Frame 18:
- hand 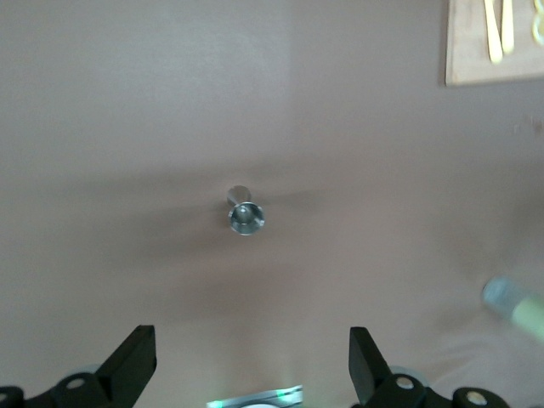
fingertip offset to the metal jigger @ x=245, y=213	Left by 3.2 cm, up by 2.7 cm, forward by 30.8 cm.
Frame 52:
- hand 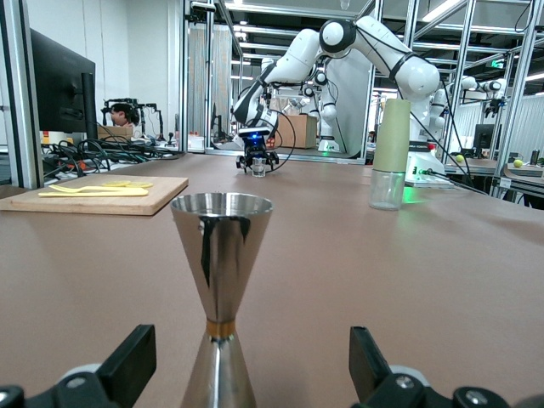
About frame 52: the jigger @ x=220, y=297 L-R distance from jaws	Left by 1.4 cm.
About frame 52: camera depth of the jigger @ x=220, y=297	14.6 cm.
